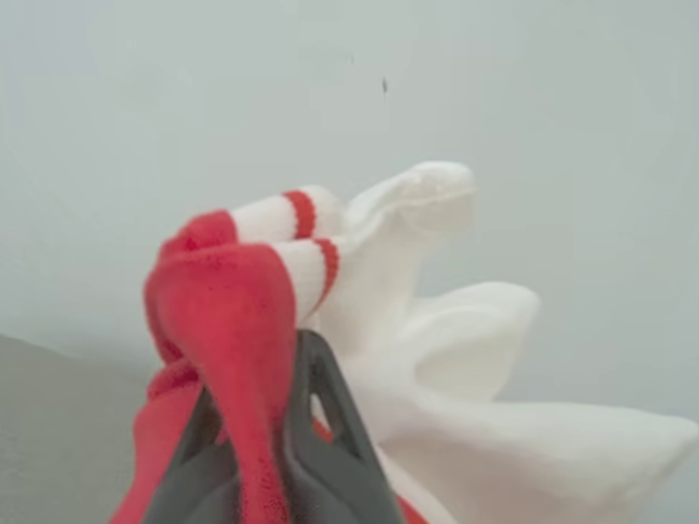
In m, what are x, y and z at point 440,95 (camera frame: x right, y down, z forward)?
(0.062, -0.114, 0.502)

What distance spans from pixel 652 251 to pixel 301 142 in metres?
0.268

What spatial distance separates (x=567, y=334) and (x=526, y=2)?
0.227 m

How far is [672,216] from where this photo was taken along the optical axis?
46.2cm

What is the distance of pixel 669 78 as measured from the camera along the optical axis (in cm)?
43.6

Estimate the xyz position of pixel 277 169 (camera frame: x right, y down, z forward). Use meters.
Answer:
(-0.060, -0.076, 0.586)

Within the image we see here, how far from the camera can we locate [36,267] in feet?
2.577

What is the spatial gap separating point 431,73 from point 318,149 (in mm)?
108

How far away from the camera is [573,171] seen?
479 millimetres

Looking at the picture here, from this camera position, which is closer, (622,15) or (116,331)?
(622,15)

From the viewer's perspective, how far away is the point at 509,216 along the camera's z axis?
0.510m

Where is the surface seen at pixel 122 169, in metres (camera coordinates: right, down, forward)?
(-0.217, -0.088, 0.667)

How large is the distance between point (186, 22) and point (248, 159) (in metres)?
0.117

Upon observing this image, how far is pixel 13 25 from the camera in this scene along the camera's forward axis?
0.665 m

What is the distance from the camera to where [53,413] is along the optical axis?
0.521m

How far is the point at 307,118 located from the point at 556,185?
19.5 centimetres

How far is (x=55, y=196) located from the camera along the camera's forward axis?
28.60 inches

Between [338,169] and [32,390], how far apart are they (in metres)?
0.308

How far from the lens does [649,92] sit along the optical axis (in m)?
0.443
